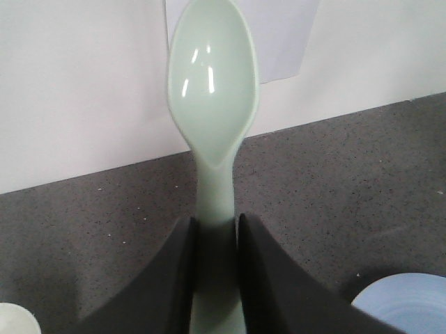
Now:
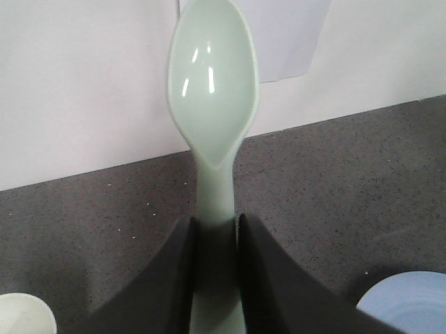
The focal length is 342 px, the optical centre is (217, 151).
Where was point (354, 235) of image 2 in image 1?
[346, 237]
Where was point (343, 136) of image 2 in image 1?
[334, 137]
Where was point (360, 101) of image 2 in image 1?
[351, 102]
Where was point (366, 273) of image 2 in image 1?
[358, 275]
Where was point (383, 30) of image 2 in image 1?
[373, 30]
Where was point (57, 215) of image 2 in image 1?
[46, 220]
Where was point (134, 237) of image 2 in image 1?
[124, 242]
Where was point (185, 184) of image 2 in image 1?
[176, 187]
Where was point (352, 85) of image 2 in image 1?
[343, 85]
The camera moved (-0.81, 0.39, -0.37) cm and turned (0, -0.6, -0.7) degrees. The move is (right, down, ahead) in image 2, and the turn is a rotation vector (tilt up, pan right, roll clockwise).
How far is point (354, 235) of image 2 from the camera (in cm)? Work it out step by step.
In image 1: (346, 237)
Lens distortion: small
With the camera's turn undone = (346, 237) rotated by (0, 0.6, 0.7) degrees = (349, 239)
Parallax in x = 349 - 354 = -5 px, too small to triangulate
Depth ≈ 47.1 cm
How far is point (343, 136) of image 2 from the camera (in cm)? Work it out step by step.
In image 1: (334, 137)
Lens distortion: small
With the camera's turn undone = (334, 137) rotated by (0, 0.6, 0.7) degrees = (338, 138)
Parallax in x = 338 - 343 = -5 px, too small to triangulate
Depth ≈ 59.5 cm
